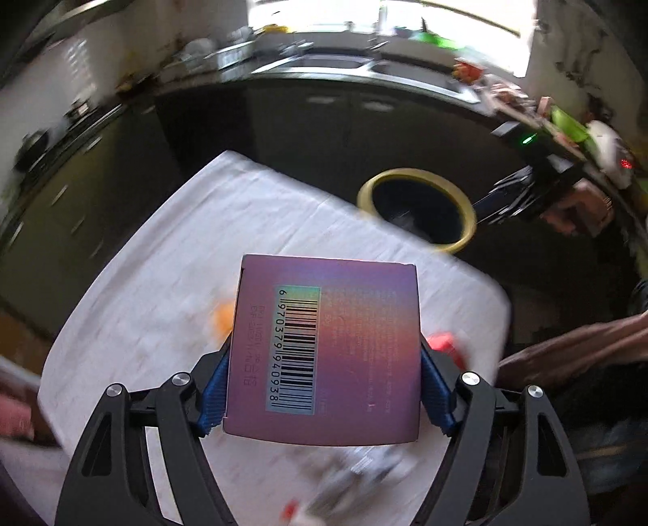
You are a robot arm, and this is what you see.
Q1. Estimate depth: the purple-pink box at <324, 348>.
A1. I'd say 88 mm.

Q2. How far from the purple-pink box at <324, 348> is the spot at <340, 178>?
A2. Straight line: 915 mm.

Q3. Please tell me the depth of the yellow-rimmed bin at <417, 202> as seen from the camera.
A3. Roughly 534 mm from the viewpoint.

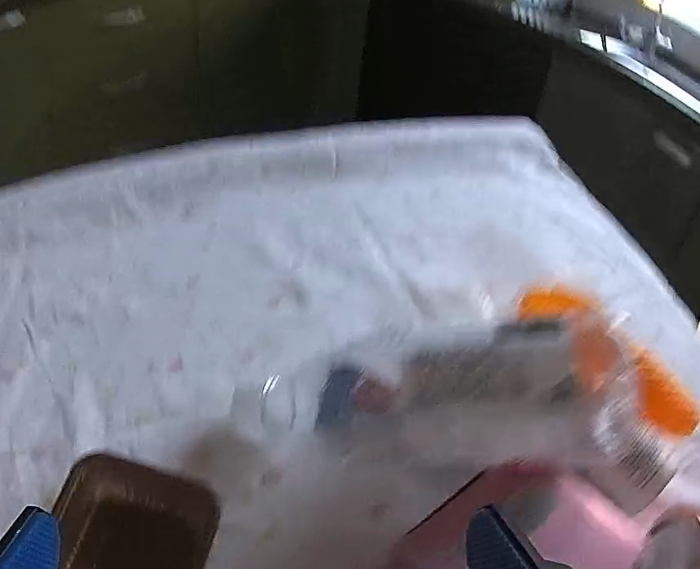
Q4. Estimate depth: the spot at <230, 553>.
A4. I'd say 186 mm.

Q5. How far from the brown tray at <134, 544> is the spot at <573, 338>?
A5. Straight line: 179 mm.

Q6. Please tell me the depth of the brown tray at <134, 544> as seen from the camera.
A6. Roughly 163 mm from the viewpoint.

